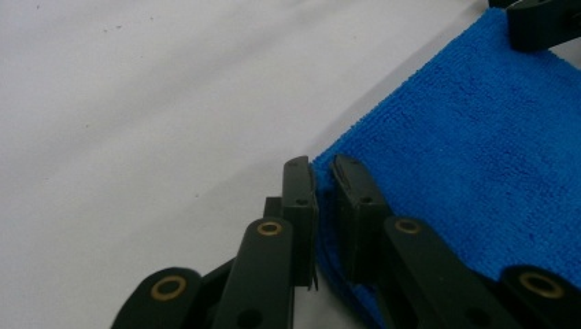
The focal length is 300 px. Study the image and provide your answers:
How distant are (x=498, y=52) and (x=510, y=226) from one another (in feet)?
0.277

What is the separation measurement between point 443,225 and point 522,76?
86mm

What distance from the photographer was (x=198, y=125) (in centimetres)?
12.1

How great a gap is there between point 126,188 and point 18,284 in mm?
41

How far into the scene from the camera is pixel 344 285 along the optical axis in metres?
0.083

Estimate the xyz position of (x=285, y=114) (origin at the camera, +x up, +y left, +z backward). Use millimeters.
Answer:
(21, 2, -128)

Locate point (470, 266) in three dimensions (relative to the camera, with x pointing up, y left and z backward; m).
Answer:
(-0.030, -0.052, -0.085)

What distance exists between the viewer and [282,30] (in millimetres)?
148

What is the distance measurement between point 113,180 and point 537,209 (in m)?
0.145

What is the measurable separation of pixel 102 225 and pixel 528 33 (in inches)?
7.19

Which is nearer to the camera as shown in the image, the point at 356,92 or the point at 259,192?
the point at 259,192

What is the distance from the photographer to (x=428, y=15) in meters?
0.165

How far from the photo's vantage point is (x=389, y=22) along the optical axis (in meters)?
0.159

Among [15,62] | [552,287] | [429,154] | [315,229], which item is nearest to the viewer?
[552,287]

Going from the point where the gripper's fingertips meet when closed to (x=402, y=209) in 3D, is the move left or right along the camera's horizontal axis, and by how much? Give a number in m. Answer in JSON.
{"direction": "right", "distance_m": 0.024}

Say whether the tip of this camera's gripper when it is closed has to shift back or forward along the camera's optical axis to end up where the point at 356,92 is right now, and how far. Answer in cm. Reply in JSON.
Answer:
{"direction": "forward", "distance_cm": 2.5}

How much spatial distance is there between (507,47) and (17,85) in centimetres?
21.2

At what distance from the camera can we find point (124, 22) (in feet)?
0.457

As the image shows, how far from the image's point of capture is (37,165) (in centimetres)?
10.7

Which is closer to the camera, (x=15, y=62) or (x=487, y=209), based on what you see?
(x=487, y=209)

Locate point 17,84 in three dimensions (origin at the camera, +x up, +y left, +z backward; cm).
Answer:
(3.2, 11.1, -12.0)

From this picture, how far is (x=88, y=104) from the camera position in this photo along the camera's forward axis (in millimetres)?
120

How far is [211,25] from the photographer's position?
5.70 inches

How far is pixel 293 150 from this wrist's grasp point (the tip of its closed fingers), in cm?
1.8

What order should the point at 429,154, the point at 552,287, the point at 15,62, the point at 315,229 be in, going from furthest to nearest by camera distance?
1. the point at 15,62
2. the point at 429,154
3. the point at 315,229
4. the point at 552,287

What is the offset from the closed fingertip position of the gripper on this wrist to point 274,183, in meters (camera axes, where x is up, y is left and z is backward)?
(-0.001, 0.016, -0.002)
